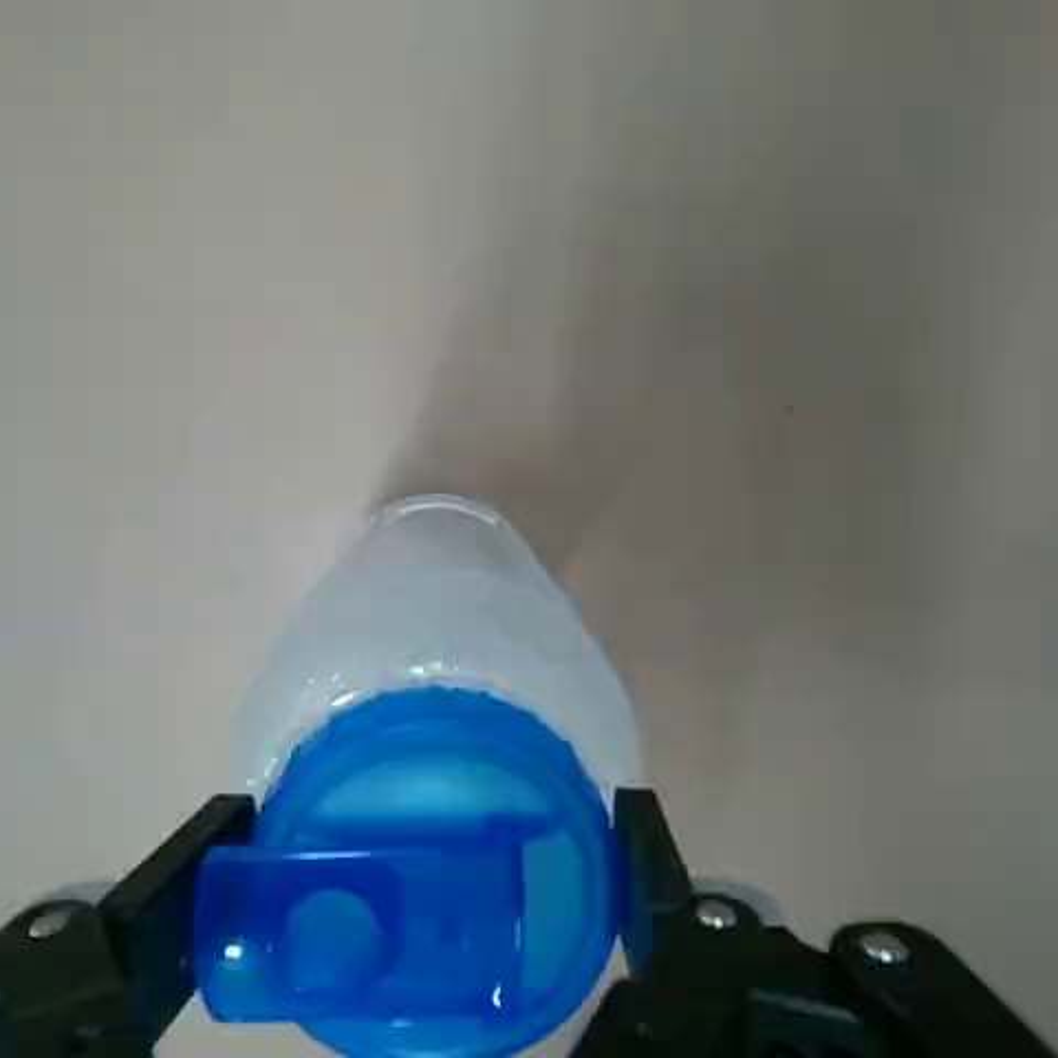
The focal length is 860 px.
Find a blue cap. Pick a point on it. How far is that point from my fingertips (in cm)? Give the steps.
Where the fingertips would meet: at (434, 818), depth ≈ 15.6 cm
Blue cap: at (415, 904), depth ≈ 12.7 cm
Ahead = object depth − fingertip depth = 12.7 − 15.6 = -2.9 cm
Right of the fingertips ≈ -0.1 cm
Down from the fingertips ≈ 0.4 cm
Straight-line distance = √(ahead² + right² + down²) = √((-2.9)² + (-0.1)² + 0.4²) = 2.9 cm
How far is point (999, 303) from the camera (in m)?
0.367
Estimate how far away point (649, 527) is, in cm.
38.0
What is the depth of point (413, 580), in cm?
19.5
